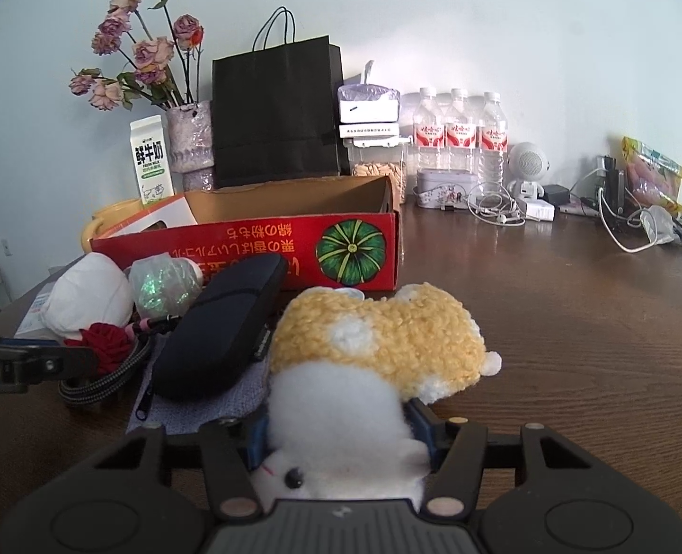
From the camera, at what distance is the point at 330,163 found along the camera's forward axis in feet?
2.046

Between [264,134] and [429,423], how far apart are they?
2.122 feet

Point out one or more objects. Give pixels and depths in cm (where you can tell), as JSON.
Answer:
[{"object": "red pumpkin-print cardboard box", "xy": [267, 249]}, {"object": "wooden table", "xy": [556, 320], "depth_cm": 25.4}, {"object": "black zip case", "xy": [220, 334], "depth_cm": 19.1}, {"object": "grey-blue pouch", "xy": [191, 408], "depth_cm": 17.5}, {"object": "plush hamster", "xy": [367, 358], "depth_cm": 12.3}]

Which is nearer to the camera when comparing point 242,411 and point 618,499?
point 618,499

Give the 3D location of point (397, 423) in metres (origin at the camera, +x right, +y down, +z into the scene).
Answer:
(0.018, 0.046, 0.104)

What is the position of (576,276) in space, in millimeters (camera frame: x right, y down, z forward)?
(263, -8, 331)

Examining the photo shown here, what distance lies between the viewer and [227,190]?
1.693 feet

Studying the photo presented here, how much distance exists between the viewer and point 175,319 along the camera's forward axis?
0.241 m

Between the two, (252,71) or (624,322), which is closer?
(624,322)

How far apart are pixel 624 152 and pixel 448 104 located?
1.352ft

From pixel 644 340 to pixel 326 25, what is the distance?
2.486 feet

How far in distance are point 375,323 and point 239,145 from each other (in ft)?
2.053

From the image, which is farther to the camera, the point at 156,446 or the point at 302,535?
the point at 156,446

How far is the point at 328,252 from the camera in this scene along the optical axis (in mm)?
300

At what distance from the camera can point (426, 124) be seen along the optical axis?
2.055 feet

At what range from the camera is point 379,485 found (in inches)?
3.27

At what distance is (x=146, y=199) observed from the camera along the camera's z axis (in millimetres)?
654

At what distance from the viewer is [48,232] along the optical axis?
39.13 inches
